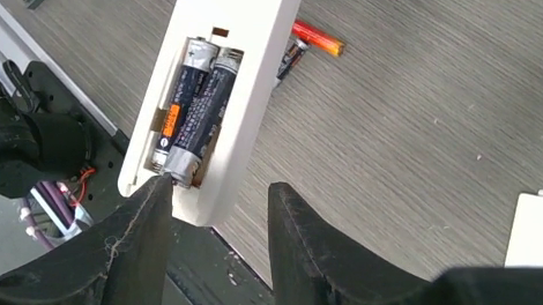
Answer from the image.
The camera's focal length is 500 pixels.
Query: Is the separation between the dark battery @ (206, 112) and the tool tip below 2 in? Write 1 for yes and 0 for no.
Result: 1
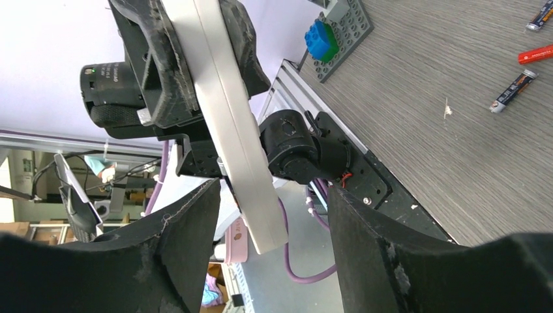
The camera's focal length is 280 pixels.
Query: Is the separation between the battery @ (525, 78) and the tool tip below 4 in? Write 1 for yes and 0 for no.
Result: 0
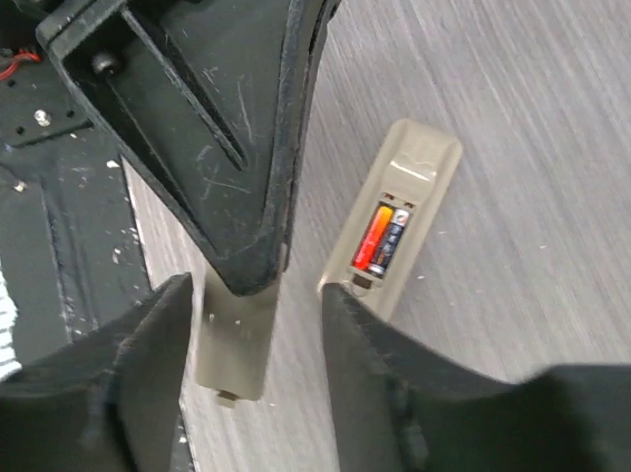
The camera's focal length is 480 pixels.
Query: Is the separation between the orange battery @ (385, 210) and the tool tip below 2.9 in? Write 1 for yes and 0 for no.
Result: 0
